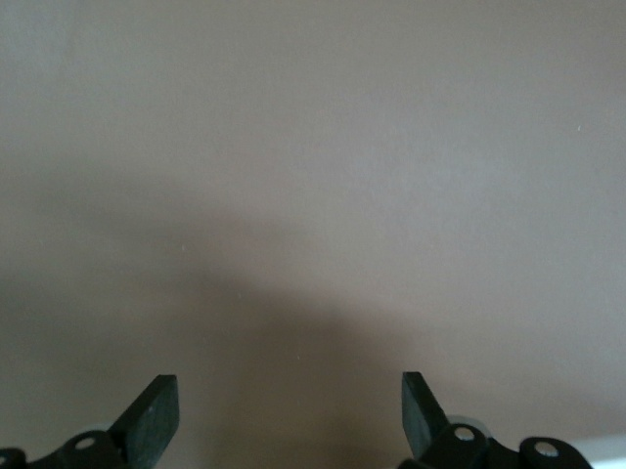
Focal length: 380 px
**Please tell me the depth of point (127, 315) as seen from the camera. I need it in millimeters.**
333

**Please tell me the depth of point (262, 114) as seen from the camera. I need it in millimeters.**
313

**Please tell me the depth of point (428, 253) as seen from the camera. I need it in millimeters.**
337

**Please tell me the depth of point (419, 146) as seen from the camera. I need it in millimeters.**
322

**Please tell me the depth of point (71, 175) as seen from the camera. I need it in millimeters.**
313

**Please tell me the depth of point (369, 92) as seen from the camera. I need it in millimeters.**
314

